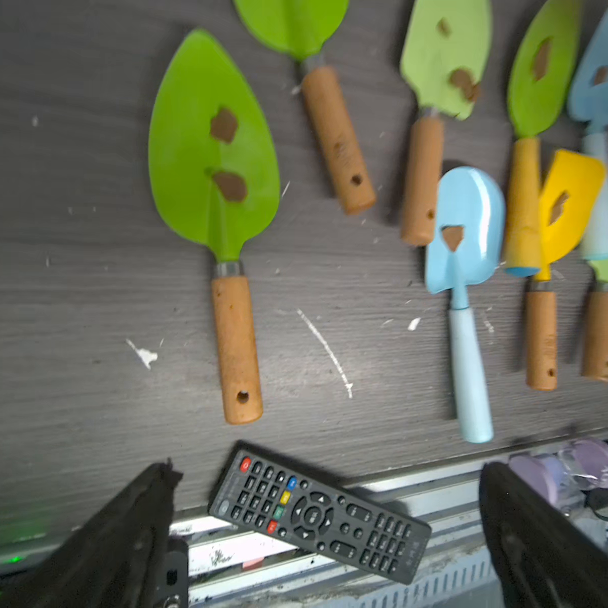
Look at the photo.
Before approaching the lime-green hand trowel located at [214, 176], the arm must first move 60 millimeters left and 57 millimeters up.
Depth-wise, along the approach, the lime-green hand trowel located at [214, 176] lies in front of the fingers by 138 millimeters.
